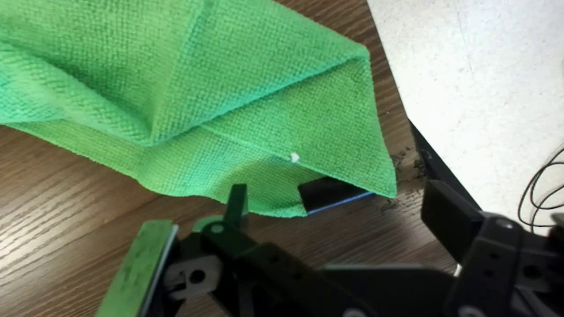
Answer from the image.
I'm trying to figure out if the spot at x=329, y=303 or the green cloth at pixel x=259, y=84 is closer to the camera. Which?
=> spot at x=329, y=303
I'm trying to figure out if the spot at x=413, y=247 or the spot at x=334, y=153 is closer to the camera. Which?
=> spot at x=334, y=153
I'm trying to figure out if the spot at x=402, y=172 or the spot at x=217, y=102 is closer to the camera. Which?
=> spot at x=217, y=102
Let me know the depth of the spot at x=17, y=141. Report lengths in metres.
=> 0.181
